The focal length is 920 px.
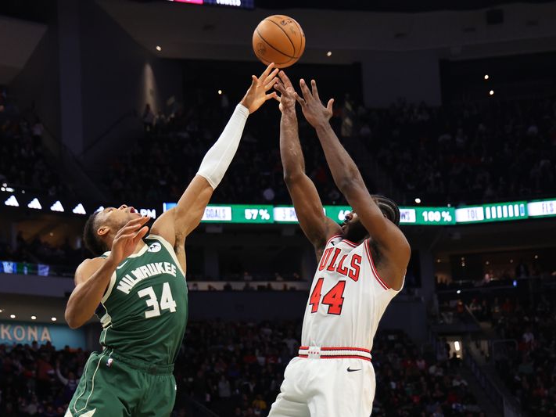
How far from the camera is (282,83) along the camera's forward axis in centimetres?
696

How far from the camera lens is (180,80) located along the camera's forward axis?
37859 millimetres

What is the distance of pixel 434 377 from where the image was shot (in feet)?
83.2

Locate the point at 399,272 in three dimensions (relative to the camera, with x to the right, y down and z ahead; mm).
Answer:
(780, 413, 5931)

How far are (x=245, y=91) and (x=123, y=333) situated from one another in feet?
111

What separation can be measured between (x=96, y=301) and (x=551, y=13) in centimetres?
3444

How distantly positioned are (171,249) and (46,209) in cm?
2137

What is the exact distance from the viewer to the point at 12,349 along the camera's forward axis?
908 inches

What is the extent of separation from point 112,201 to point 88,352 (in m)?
5.10

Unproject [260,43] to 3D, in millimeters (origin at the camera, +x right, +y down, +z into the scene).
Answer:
(-148, -1418, 7922)

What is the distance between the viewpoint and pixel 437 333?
103ft

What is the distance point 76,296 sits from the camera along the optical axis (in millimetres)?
5149

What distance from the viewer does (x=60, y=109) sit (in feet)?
101

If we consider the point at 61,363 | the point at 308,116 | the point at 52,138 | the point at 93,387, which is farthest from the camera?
the point at 52,138

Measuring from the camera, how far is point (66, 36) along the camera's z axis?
31.2 meters

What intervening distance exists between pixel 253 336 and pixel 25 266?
709cm

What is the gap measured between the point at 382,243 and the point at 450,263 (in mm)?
33843

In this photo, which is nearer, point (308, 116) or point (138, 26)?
point (308, 116)

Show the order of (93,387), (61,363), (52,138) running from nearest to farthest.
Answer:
1. (93,387)
2. (61,363)
3. (52,138)

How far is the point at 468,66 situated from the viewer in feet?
130

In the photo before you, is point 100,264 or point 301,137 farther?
point 301,137

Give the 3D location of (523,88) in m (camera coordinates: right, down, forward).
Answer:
(10.77, -5.28, 40.40)

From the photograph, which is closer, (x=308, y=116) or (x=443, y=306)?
(x=308, y=116)
